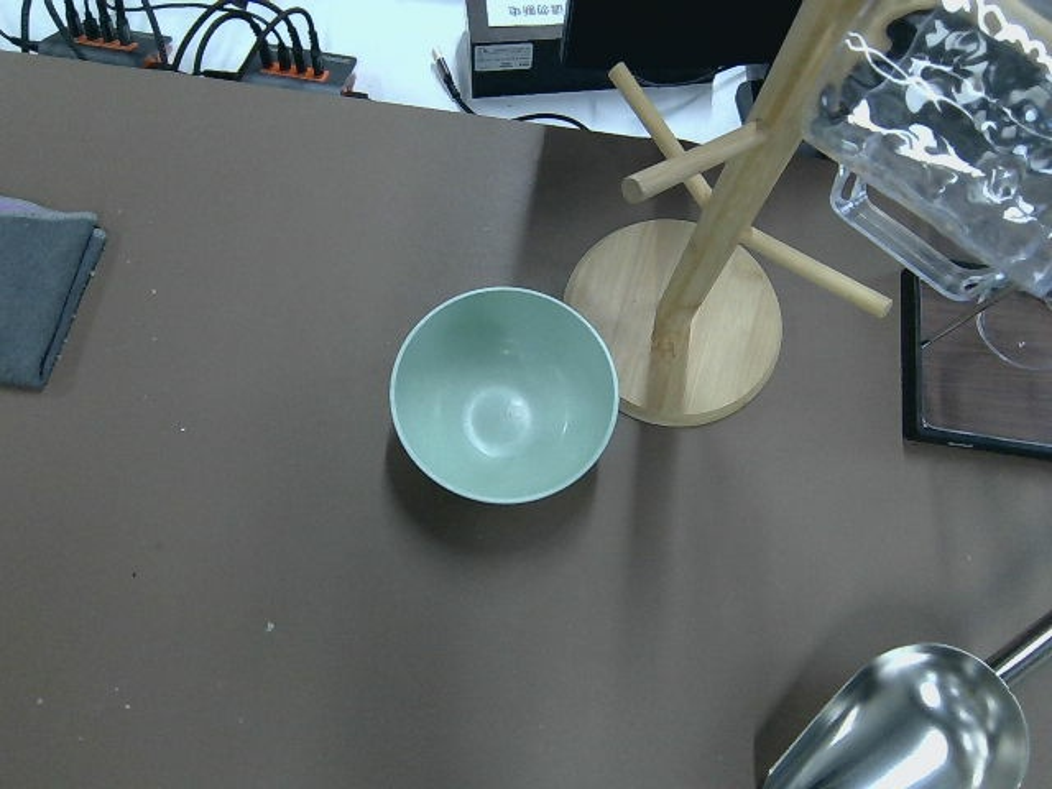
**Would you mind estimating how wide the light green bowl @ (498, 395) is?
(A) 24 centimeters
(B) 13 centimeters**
B

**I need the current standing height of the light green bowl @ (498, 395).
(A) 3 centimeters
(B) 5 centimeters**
B

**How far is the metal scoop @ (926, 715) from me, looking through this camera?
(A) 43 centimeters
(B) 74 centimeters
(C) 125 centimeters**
A

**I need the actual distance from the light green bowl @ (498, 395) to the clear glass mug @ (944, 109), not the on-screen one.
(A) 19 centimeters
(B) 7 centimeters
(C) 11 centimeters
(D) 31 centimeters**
D

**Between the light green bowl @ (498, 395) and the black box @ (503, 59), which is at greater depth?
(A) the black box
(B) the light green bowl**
A

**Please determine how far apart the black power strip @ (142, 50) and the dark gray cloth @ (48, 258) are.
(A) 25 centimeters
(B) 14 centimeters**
A

